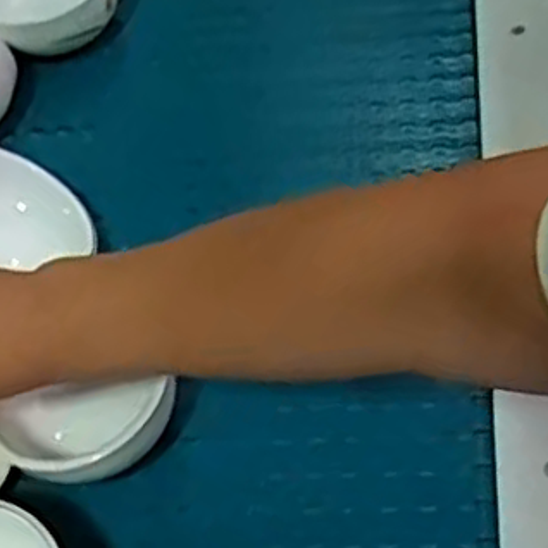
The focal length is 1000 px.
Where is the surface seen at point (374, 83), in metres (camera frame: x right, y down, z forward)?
(0.066, -0.122, 0.664)

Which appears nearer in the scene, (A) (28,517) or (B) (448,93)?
(A) (28,517)

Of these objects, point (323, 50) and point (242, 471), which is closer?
point (242, 471)

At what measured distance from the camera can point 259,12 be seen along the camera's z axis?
730 millimetres

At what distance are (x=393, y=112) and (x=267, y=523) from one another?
28.5cm

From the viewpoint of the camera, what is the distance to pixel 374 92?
0.661 m

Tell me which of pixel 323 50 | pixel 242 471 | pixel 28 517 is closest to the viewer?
pixel 28 517

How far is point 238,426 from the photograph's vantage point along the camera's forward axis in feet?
1.747

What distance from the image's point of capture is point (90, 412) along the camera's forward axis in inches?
20.63

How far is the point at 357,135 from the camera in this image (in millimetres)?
647

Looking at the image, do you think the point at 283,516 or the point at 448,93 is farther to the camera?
the point at 448,93

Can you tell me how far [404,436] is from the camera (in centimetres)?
50.8

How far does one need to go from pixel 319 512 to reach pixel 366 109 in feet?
0.916

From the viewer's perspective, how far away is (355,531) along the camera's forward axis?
1.588ft

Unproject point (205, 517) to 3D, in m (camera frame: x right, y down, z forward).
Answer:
(-0.035, 0.124, 0.502)

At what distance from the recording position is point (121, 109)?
68.9 centimetres

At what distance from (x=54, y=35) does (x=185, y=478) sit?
33.1cm

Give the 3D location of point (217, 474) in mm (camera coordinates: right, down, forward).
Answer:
(-29, 105, 517)

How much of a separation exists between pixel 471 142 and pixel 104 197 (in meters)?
0.230

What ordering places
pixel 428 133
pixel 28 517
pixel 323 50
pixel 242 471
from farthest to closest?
pixel 323 50 → pixel 428 133 → pixel 242 471 → pixel 28 517

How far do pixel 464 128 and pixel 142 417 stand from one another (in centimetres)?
28.0

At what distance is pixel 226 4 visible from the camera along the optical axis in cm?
74.5

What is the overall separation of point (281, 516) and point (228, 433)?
2.27 inches
